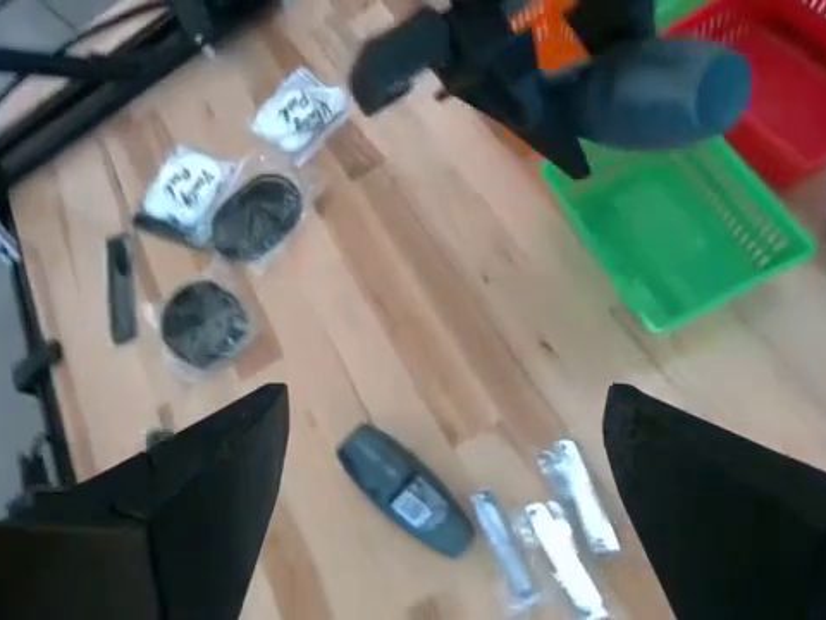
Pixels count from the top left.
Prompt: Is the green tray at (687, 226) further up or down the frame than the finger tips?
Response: In the frame, the green tray at (687, 226) appears further up.

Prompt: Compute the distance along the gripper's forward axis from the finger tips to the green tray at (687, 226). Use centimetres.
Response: Something like 32.4 centimetres.

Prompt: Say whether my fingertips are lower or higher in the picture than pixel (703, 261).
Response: In the picture, the fingertips appear lower than pixel (703, 261).

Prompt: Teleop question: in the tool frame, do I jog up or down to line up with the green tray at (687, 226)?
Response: Shift down.

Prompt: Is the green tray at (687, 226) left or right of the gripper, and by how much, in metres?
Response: Looks like 0.212 metres right.

